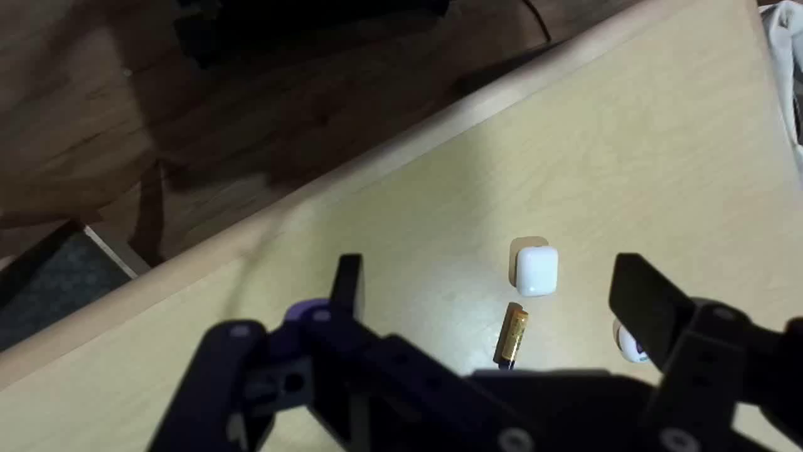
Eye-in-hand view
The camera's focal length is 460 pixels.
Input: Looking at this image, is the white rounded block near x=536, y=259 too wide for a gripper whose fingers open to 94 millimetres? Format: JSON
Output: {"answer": false}
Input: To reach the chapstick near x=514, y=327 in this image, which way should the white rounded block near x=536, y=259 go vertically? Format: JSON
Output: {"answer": "down"}
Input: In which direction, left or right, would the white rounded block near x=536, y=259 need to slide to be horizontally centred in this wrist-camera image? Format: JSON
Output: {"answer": "left"}
